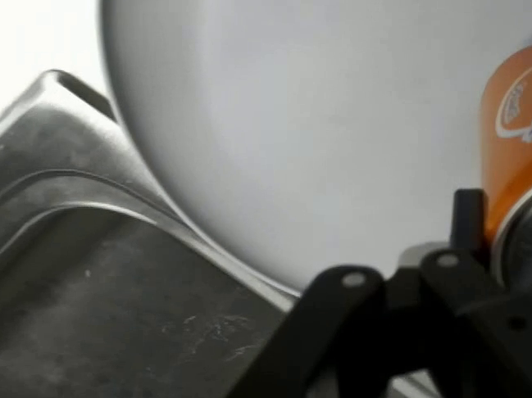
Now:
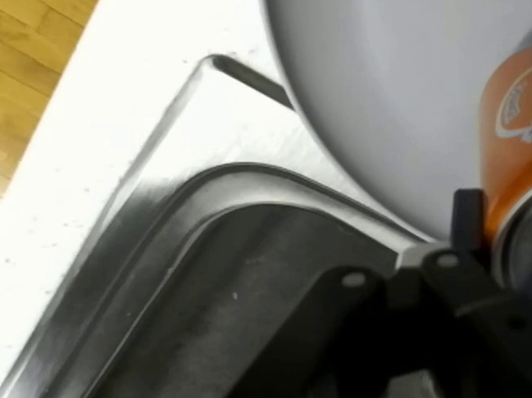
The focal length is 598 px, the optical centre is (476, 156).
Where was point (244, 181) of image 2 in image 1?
[77, 185]
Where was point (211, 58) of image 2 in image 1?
[54, 73]
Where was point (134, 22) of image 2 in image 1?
out of view
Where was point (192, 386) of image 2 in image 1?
[32, 353]
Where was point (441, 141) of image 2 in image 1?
[265, 181]
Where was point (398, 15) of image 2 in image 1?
[233, 69]
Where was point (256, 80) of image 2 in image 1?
[95, 100]
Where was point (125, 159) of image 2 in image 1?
out of view
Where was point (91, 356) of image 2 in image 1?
out of view
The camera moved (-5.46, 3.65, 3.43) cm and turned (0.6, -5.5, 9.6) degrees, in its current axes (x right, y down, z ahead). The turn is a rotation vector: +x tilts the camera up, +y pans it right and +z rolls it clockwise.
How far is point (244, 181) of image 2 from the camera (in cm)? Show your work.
Match in image 1: (77, 185)
Lens distortion: small
With the camera's turn undone = (77, 185) rotated by (-0.6, 5.5, -9.6) degrees = (165, 247)
Disparity in x = 165 − 244 = -79 px
Pixels from centre = 165 − 476 = -311 px
Depth = (focal length × move right − pixels from centre × move ahead) ÷ disparity = (598 × (-5.46) − (-311) × 3.43) ÷ (-79) = (-3265.08 − (-1066.73)) ÷ (-79) = -2198.35 ÷ (-79) = 27.8 cm
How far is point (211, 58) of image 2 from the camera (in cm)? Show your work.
Match in image 1: (54, 73)
Lens distortion: small
With the camera's turn undone = (54, 73) rotated by (-0.6, 5.5, -9.6) degrees = (128, 147)
Disparity in y = 147 − 58 = 89 px
Pixels from centre = 147 − 156 = -9 px
Depth = (focal length × move down − pixels from centre × move ahead) ÷ disparity = (598 × 3.65 − (-9) × 3.43) ÷ 89 = (2182.7 − (-30.87)) ÷ 89 = 2213.57 ÷ 89 = 24.9 cm
